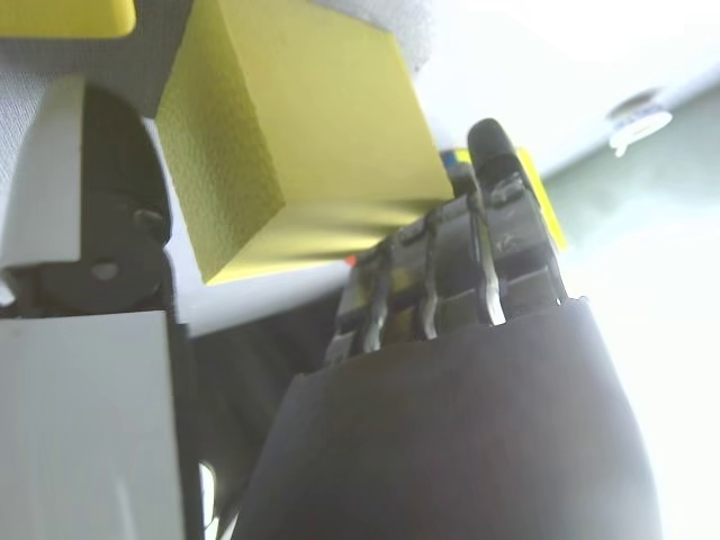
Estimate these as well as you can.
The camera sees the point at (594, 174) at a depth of 40.0 cm.
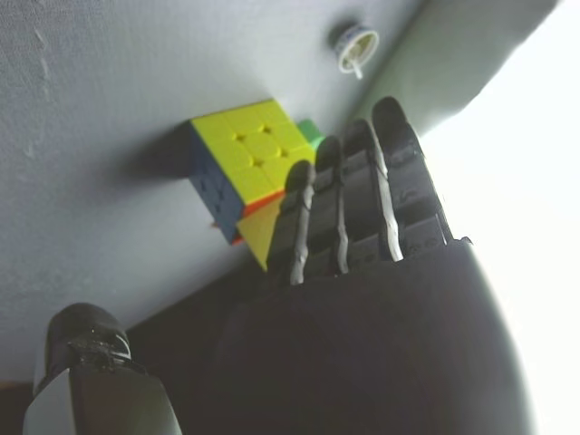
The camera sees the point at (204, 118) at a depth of 25.5 cm.
